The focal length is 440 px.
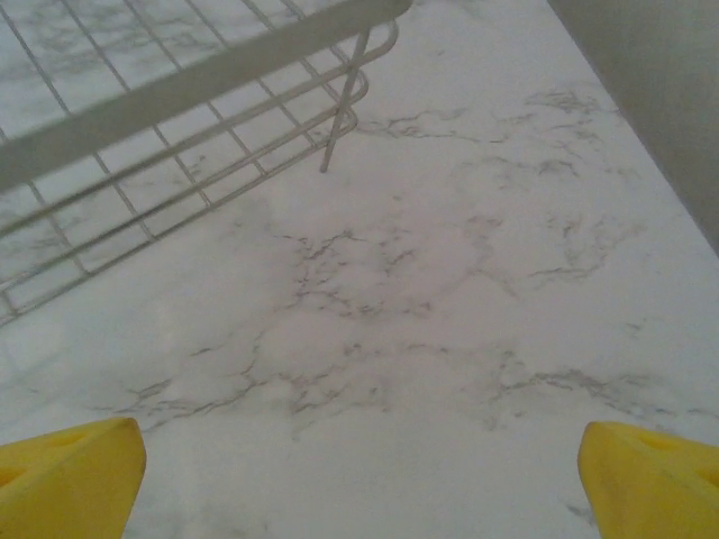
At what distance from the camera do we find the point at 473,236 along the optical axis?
0.24 metres

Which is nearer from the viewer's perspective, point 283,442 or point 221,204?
point 283,442

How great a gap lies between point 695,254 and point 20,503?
0.999 feet

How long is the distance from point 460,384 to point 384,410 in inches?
1.48

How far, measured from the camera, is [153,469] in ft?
0.59

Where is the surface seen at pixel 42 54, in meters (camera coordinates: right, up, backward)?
(-0.191, 0.132, -0.264)

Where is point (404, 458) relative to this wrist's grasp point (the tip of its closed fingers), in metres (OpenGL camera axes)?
(0.019, -0.044, -0.097)

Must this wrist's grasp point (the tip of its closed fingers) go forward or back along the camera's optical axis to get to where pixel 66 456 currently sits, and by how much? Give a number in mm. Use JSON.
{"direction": "back", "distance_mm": 20}

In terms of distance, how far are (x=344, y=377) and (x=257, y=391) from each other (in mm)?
39

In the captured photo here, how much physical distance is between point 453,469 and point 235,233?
15.3cm

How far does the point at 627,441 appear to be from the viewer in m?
0.08

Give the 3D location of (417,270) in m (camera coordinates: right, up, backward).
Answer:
(0.030, 0.002, -0.227)

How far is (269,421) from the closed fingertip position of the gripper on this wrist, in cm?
11.0

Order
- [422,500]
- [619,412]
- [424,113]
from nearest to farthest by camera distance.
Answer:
1. [422,500]
2. [619,412]
3. [424,113]

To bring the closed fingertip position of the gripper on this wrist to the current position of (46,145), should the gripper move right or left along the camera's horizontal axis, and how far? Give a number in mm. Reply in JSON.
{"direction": "left", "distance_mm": 79}

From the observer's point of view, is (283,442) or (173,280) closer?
(283,442)

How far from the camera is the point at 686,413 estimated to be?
0.688ft

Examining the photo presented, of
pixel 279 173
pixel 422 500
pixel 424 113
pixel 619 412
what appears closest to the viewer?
pixel 422 500

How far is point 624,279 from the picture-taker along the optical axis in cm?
23.6

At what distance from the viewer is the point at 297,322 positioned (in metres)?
0.21

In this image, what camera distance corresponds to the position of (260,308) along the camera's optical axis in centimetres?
21.2

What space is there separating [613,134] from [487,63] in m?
0.09

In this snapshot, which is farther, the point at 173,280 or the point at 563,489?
the point at 173,280

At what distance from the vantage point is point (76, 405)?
7.36 inches

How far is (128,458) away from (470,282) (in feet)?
0.58

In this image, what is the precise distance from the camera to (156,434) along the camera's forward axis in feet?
0.61

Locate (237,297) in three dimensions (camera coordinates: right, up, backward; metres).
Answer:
(-0.059, -0.011, -0.213)
